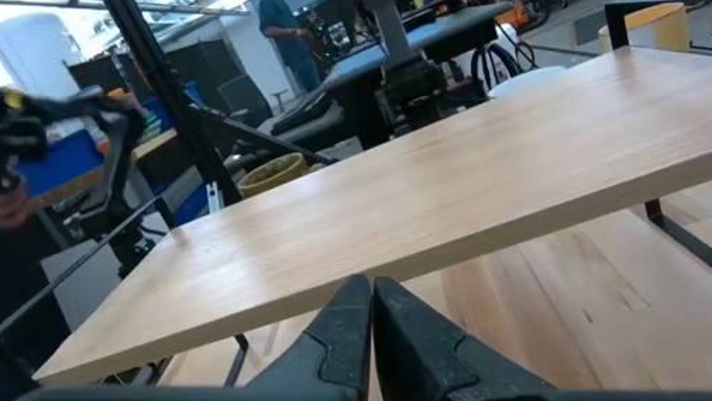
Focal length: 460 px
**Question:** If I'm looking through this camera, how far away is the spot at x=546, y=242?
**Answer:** 42.9 centimetres.

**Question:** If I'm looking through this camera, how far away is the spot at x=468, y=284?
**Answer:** 41.7 centimetres.

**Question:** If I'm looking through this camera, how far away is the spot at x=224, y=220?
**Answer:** 37.9 centimetres.

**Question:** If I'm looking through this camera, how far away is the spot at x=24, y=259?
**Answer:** 246.5 centimetres.

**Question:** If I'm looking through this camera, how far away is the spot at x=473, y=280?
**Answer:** 41.9 centimetres.

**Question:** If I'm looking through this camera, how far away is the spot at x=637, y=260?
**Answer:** 36.0 centimetres.

